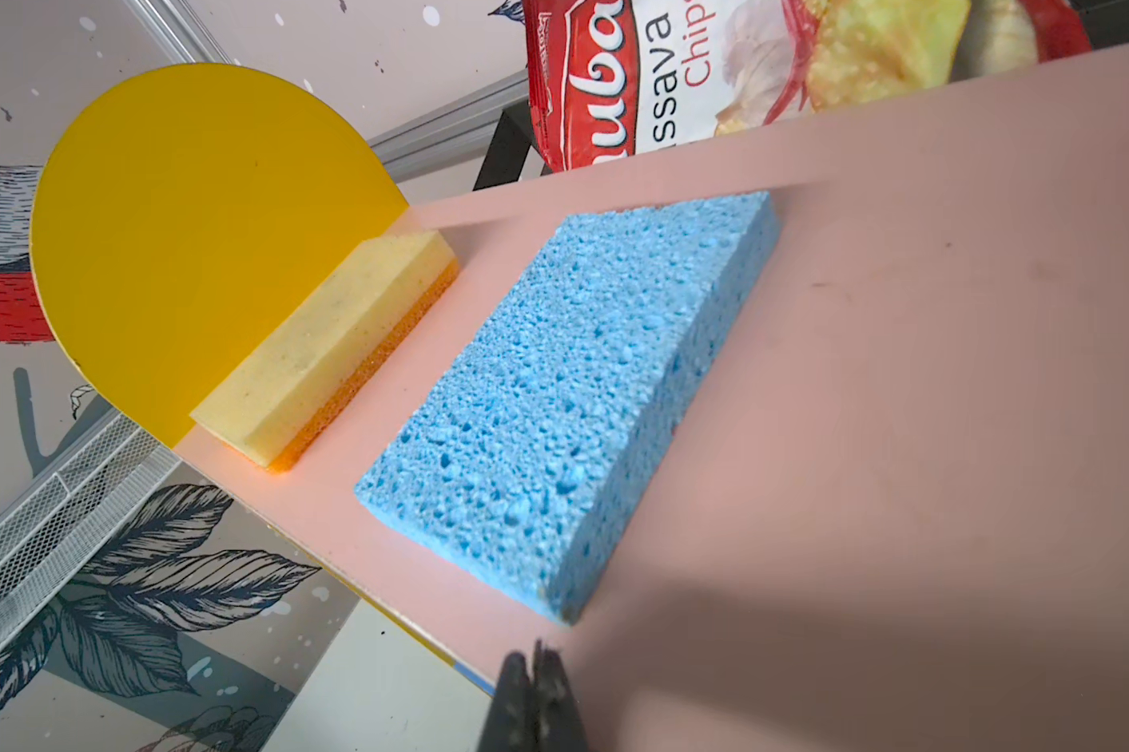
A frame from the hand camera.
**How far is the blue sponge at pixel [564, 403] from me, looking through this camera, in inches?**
5.2 in.

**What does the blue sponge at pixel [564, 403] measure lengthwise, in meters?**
0.115 m.

